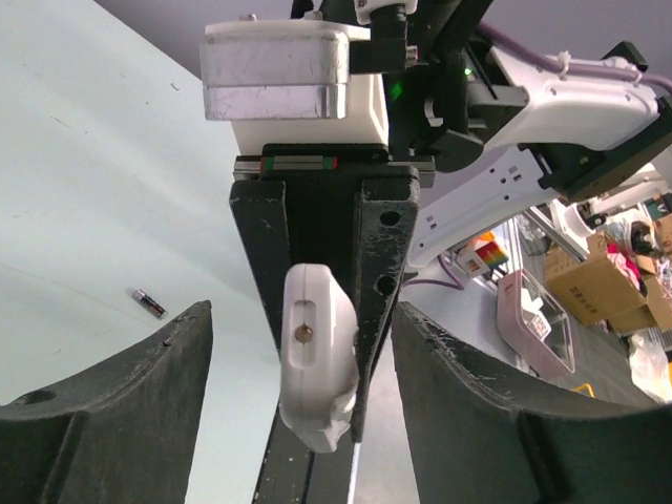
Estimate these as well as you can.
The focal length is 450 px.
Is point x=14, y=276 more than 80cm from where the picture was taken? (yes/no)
No.

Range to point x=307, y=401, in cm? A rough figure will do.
12cm.

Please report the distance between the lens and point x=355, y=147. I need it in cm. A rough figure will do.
17cm.

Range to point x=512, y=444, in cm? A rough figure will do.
6cm.

